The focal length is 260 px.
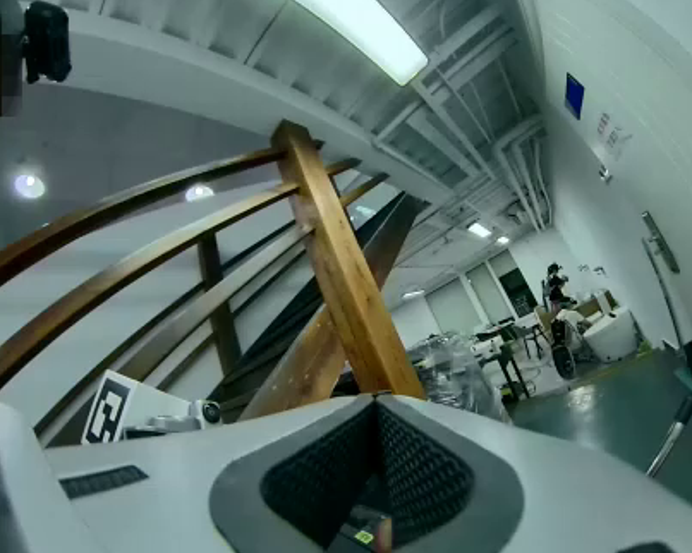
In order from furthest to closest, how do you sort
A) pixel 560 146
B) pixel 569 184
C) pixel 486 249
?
pixel 486 249
pixel 569 184
pixel 560 146

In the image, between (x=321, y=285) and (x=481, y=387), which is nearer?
(x=321, y=285)

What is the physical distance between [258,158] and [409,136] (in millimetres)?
1498

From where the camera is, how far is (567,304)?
2.954 meters

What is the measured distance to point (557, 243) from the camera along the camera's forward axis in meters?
3.604

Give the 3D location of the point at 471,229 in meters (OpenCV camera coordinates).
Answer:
(1.926, -0.724, 3.671)

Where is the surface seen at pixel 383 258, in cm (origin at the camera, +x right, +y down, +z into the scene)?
(21.5, -10.2, 147.3)

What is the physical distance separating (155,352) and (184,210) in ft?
6.775

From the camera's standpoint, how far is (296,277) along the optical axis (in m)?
2.711

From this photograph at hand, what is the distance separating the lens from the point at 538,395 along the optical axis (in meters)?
2.239

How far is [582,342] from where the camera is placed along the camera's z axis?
2.528 metres

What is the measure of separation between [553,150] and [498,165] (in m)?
0.612

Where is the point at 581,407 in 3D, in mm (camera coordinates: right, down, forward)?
(1893, 1134, 1518)

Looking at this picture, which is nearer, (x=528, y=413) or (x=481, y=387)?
(x=481, y=387)

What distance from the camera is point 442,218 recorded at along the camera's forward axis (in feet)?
11.058

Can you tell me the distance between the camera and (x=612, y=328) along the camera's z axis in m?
2.089

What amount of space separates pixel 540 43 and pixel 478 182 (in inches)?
71.70

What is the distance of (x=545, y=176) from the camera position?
8.852 feet

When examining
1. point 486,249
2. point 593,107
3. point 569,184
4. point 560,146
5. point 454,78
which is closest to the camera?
point 593,107

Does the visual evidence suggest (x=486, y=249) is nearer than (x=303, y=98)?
No

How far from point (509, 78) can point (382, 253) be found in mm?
1823

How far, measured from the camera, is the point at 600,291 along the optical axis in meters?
2.765

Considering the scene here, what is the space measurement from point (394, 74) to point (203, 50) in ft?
3.047
